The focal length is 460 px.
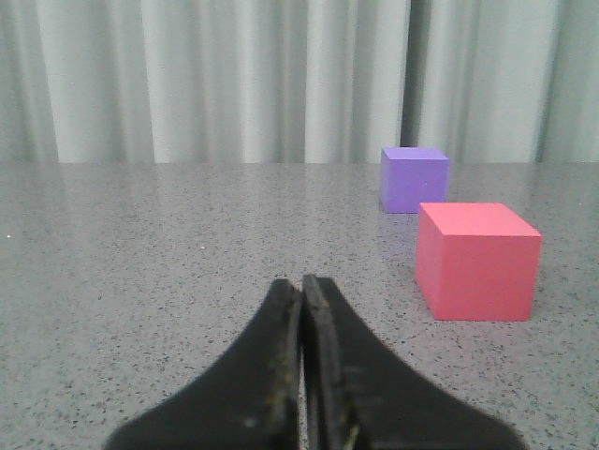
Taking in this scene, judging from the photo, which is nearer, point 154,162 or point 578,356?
point 578,356

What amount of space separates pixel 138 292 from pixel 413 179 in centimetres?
29.0

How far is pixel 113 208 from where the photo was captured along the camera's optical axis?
1.654ft

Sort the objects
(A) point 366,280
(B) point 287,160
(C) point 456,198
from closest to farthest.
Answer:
(A) point 366,280, (C) point 456,198, (B) point 287,160

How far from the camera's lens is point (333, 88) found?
27.00 inches

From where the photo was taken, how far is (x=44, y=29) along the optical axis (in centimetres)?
63.1

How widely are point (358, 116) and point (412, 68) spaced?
0.344 ft

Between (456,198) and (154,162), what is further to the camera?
(154,162)

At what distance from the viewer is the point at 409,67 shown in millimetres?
695

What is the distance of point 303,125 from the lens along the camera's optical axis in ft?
2.352

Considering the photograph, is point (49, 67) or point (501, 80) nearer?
point (49, 67)

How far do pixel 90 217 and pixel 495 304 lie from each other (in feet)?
1.285

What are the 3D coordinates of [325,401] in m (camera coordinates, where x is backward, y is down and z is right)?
(-0.075, 0.032, 0.004)

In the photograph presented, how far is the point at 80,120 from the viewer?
0.685 metres

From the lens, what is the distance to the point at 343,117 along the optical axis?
0.712 m

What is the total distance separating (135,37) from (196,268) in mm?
441

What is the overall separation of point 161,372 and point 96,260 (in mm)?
167

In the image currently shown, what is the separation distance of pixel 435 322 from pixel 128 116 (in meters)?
0.580

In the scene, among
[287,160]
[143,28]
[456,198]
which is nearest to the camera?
[456,198]

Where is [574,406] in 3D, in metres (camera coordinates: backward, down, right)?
(-0.228, 0.100, 0.135)

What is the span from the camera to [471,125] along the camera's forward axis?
0.737m

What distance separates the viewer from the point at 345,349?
7.8 centimetres

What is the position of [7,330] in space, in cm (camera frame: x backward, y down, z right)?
(-28.9, 7.9, -18.2)
